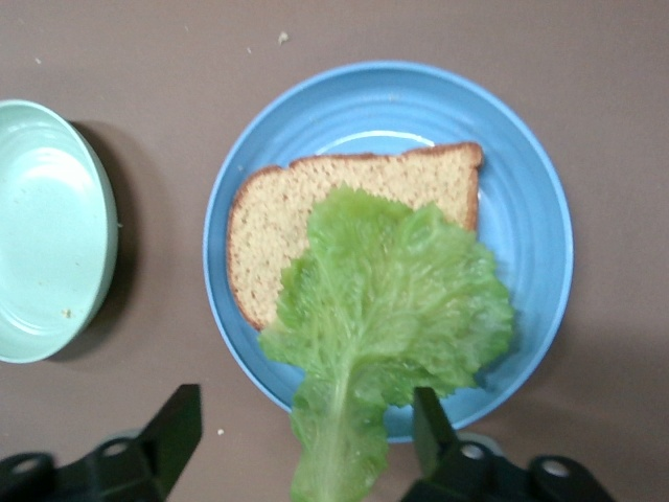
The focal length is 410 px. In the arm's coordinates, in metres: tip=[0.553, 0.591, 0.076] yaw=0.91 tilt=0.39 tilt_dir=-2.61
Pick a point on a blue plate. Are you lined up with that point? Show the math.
Blue plate: pixel (379, 107)
Where the gripper would land: (340, 376)
Offset right in the picture ≈ 0.015 m
Offset up in the picture ≈ 0.141 m
Picture right, in the arm's axes = (cos(yaw), sin(yaw)) = (cos(0.91), sin(0.91)) = (0.614, 0.790)
Picture up, in the arm's axes = (-sin(yaw), cos(yaw)) = (-0.790, 0.614)
Move = offset right × picture right + offset up × picture up = 0.015 × (0.614, 0.790) + 0.141 × (-0.790, 0.614) = (-0.102, 0.098) m
New position = tip + move = (0.553, 0.591) + (-0.102, 0.098) = (0.451, 0.689) m
Distance to move = √((-0.102)² + 0.098²) = 0.141 m
Lined up (within 0.02 m)? 0.141 ≥ 0.02, so no
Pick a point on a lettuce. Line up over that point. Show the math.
Lettuce: pixel (393, 305)
Where the gripper would land: (340, 376)
Offset right in the picture ≈ 0.026 m
Offset up in the picture ≈ 0.034 m
Picture right, in the arm's axes = (cos(yaw), sin(yaw)) = (cos(0.91), sin(0.91)) = (0.614, 0.790)
Picture up, in the arm's axes = (-sin(yaw), cos(yaw)) = (-0.790, 0.614)
Move = offset right × picture right + offset up × picture up = 0.026 × (0.614, 0.790) + 0.034 × (-0.790, 0.614) = (-0.011, 0.041) m
New position = tip + move = (0.553, 0.591) + (-0.011, 0.041) = (0.542, 0.632) m
Distance to move = √((-0.011)² + 0.041²) = 0.042 m
Lined up already (within 0.02 m)? 0.042 ≥ 0.02, so no
